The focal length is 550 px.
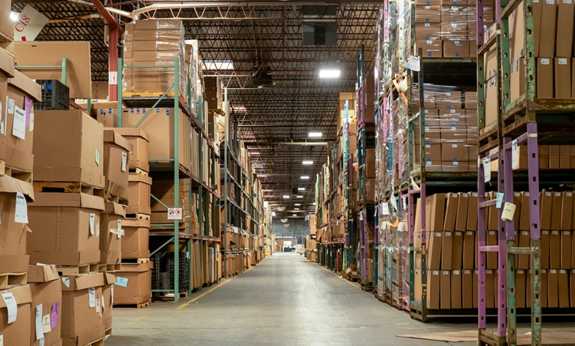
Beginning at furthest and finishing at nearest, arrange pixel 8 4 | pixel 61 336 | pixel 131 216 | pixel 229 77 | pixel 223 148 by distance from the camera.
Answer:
pixel 229 77 > pixel 223 148 > pixel 131 216 > pixel 61 336 > pixel 8 4

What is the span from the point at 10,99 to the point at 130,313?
5.33m

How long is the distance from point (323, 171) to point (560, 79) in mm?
24044

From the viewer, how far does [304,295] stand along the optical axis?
11.2 meters

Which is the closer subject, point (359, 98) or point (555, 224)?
point (555, 224)

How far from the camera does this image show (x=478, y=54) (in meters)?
5.21

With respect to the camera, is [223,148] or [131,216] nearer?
[131,216]

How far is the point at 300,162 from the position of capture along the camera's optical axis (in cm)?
4400

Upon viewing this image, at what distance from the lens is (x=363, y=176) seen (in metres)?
12.1

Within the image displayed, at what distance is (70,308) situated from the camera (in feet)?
15.5

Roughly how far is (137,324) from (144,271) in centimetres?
201

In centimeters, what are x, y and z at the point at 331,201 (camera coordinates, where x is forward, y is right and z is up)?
(2223, 177, -113)

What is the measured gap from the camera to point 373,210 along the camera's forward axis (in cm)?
1242

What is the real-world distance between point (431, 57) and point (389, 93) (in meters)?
1.75

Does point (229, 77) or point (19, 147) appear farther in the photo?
point (229, 77)

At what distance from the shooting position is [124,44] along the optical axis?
10.2 meters

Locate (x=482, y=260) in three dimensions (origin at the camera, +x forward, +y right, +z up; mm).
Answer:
(4953, 1742, -782)

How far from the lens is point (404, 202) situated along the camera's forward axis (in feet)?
26.5

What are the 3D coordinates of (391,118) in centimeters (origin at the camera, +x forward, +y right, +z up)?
(891, 167, 87)

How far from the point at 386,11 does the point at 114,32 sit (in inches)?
414

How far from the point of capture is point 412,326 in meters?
6.75

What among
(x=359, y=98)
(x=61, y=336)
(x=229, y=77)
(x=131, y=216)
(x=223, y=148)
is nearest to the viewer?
(x=61, y=336)

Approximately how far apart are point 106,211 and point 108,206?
2.5 inches
